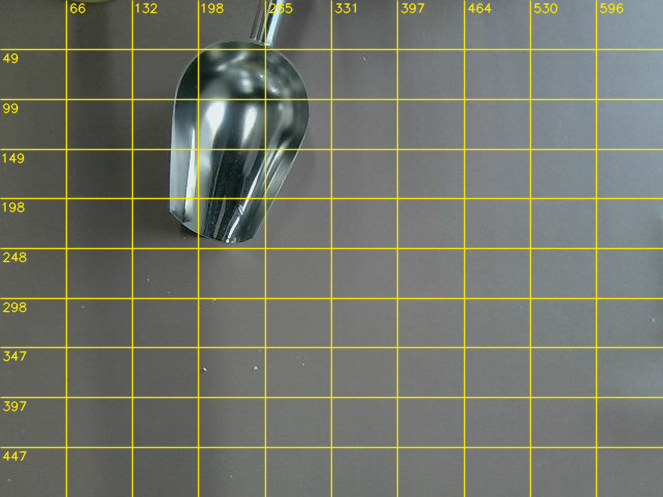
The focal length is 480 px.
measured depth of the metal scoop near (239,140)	36.0 cm
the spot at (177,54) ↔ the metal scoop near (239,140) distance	9.5 cm
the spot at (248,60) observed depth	34.3 cm
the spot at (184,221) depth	36.0 cm
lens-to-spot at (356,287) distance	38.8 cm
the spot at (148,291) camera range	37.8 cm
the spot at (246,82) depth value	35.2 cm
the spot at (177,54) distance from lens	38.3 cm
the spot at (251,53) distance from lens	33.9 cm
